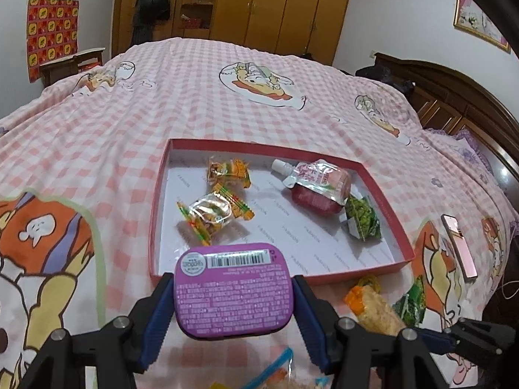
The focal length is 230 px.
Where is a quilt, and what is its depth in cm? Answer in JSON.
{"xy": [93, 144], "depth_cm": 27.4}
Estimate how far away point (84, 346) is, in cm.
6.2
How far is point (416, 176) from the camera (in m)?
0.433
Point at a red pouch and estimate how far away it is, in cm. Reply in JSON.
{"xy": [319, 189], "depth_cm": 23.2}
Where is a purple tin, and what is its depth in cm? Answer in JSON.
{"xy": [233, 292], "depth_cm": 10.0}
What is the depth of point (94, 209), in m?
0.181
